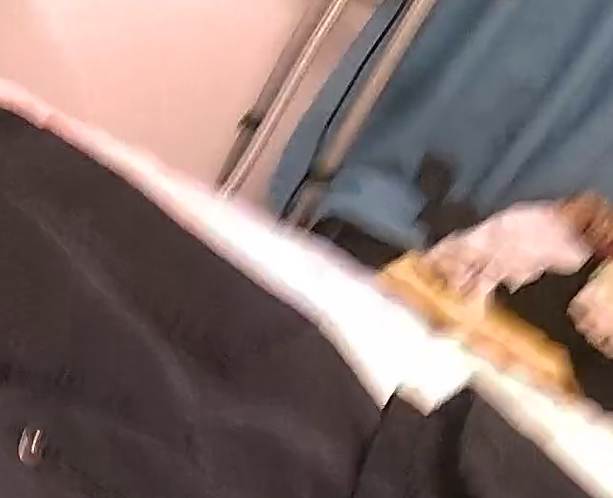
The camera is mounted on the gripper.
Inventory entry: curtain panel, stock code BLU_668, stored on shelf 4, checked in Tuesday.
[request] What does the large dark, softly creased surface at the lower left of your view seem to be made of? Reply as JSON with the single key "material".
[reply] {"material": "fabric"}
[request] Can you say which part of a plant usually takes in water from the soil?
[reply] The roots
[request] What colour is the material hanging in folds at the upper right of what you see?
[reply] Dull blue
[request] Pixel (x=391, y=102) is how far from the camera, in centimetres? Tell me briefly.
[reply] Estimated at 137.8 centimeters.
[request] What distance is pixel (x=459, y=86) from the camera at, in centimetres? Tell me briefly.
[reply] Its depth is about 136.1 centimeters.
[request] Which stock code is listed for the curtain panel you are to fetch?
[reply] BLU_668
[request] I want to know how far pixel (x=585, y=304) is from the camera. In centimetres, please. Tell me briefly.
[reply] About 101.4 centimeters.
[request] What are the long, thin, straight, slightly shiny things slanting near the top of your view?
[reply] Poles
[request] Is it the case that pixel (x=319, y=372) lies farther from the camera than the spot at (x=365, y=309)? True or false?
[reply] False.
